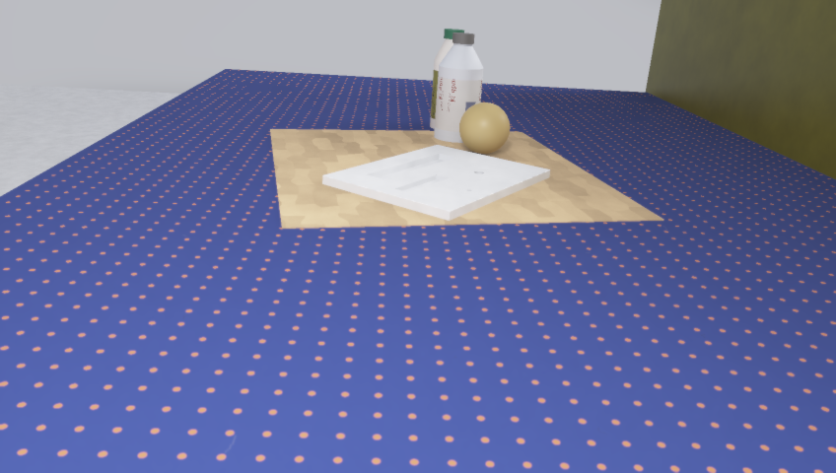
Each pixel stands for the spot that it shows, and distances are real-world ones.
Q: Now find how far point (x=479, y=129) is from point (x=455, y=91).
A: 9.6 centimeters
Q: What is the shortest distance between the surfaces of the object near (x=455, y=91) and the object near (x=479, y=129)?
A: 2.6 centimeters
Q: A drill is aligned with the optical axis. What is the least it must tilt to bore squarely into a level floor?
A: 69 deg
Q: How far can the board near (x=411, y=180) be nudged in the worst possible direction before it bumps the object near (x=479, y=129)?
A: 1.6 centimeters
